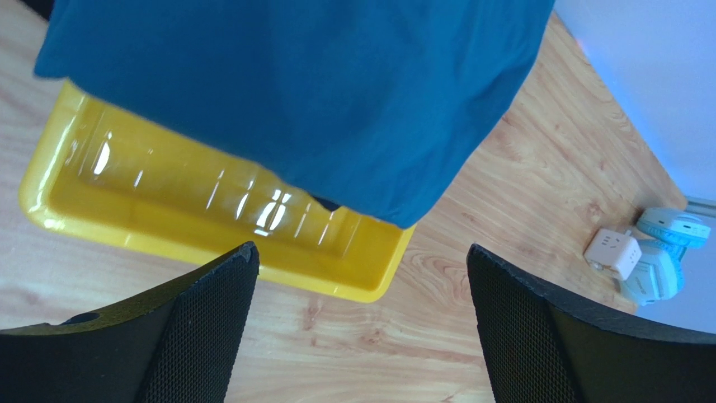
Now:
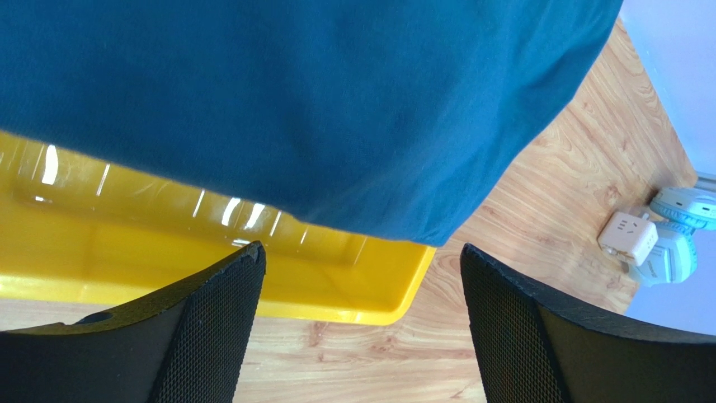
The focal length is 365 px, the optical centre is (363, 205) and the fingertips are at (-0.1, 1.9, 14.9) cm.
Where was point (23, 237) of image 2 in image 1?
[86, 200]
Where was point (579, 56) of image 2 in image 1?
[511, 76]
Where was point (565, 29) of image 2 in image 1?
[495, 55]
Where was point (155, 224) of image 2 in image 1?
[179, 206]
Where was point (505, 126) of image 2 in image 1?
[457, 130]
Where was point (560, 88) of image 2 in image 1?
[497, 99]
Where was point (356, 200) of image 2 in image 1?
[327, 170]
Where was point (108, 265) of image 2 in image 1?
[146, 224]
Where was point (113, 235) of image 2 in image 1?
[149, 209]
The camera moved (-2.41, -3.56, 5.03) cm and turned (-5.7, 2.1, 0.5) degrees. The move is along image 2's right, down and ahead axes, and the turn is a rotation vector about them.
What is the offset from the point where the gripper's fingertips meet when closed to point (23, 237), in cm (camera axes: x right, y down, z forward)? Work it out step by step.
Same point in image 1: (86, 200)
Lens distortion: small
Corrected for the turn = (86, 200) rotated by (5.7, -2.1, -0.5) degrees = (62, 165)
Parallax in y = 165 − 237 = -72 px
Pixels from centre = 165 − 205 = -40 px
Depth = (focal length × move down − pixels from centre × move ahead) ÷ parallax = (365 × (-3.56) − (-40) × 5.03) ÷ (-72) = (-1299.4 − (-201.2)) ÷ (-72) = -1098.2 ÷ (-72) = 15.3 cm
Right of the camera ≈ -14.5 cm
Down from the camera ≈ 1.4 cm
Offset = (right, down, depth) − fingertips = (-14.5, 1.4, 15.3) − (-0.1, 1.9, 14.9) = (-14.4, -0.5, 0.4) cm
Would the fingertips close on that exact spot? no
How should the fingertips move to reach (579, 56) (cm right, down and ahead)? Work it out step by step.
Same point in image 1: (511, 76)
Lens distortion: small
Corrected for the turn = (511, 76) rotated by (5.7, -2.1, -0.5) degrees = (500, 34)
Parallax in x = 500 − 579 = -79 px
Pixels from centre = 500 − 363 = 137 px
Depth = (focal length × move right − pixels from centre × move ahead) ÷ parallax = (365 × (-2.41) − 137 × 5.03) ÷ (-79) = (-879.65 − 689.11) ÷ (-79) = -1568.76 ÷ (-79) = 19.9 cm
Right of the camera ≈ 12.0 cm
Down from the camera ≈ -8.2 cm
Offset = (right, down, depth) − fingertips = (12.0, -8.2, 19.9) − (-0.1, 1.9, 14.9) = (12.1, -10.1, 5.0) cm
Would the fingertips close on that exact spot? no
